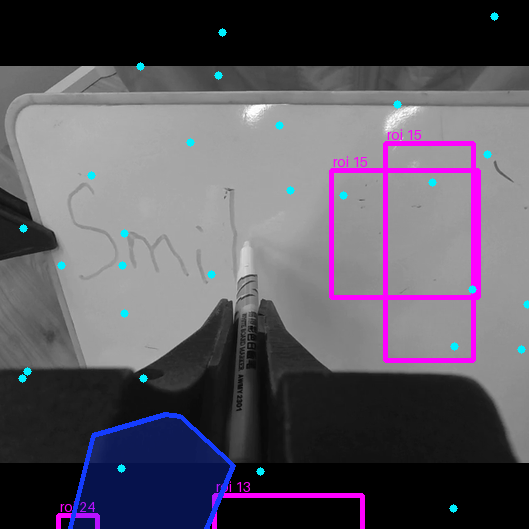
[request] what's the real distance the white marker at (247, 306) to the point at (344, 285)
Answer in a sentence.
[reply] The actual distance between the white marker at (247, 306) and the point at (344, 285) is close to 86 millimetres.
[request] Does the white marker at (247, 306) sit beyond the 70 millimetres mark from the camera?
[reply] yes
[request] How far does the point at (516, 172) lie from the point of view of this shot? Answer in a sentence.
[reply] In this image, the depth of the point at (516, 172) is roughly 156 millimetres.
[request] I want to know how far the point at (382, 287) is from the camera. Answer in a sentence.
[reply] Looking through the camera, the point at (382, 287) is about 195 millimetres away.
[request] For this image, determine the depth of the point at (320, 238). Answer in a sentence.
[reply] From the lens, the point at (320, 238) is about 194 millimetres away.
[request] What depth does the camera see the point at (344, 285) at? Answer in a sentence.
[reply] In this image, the depth of the point at (344, 285) is roughly 201 millimetres.
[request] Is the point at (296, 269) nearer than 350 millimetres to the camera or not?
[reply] yes
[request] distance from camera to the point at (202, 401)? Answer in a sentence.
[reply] The picture puts the point at (202, 401) at a depth of 65 millimetres.
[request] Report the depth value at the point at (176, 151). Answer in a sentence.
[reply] The z-distance from the camera to the point at (176, 151) is 191 millimetres.
